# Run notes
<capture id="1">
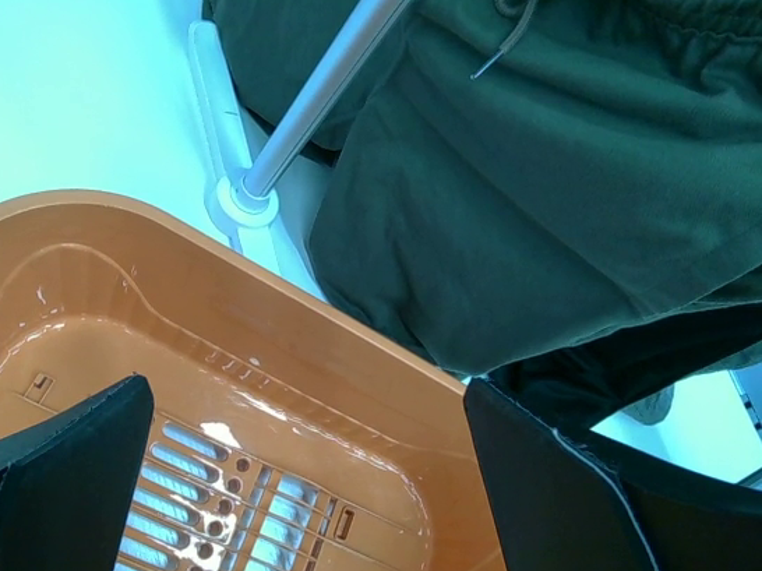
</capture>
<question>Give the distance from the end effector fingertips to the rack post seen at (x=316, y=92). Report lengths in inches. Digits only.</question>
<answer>10.0</answer>
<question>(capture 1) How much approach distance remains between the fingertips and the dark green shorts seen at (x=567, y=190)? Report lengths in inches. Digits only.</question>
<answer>6.4</answer>
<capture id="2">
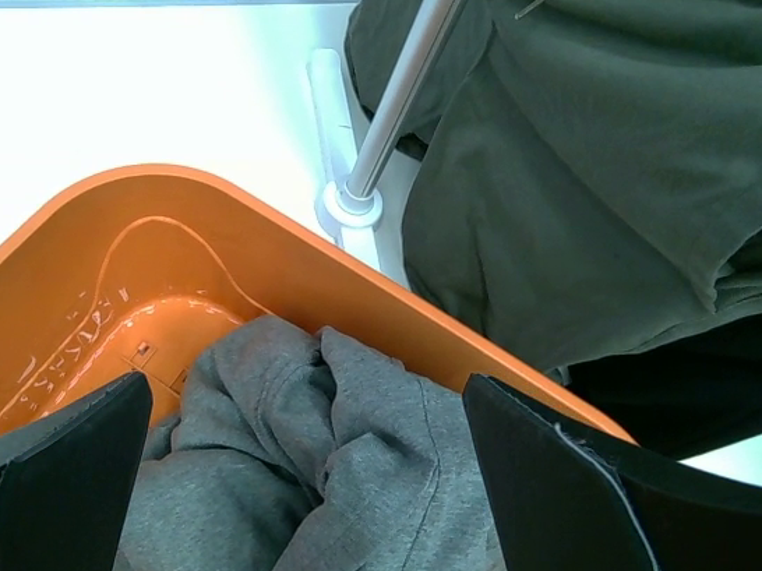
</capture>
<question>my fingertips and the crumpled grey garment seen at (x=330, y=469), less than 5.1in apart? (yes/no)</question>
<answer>Yes.</answer>
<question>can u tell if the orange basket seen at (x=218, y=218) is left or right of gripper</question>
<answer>left</answer>
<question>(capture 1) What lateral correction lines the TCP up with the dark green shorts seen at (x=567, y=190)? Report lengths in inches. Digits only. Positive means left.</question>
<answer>-5.4</answer>
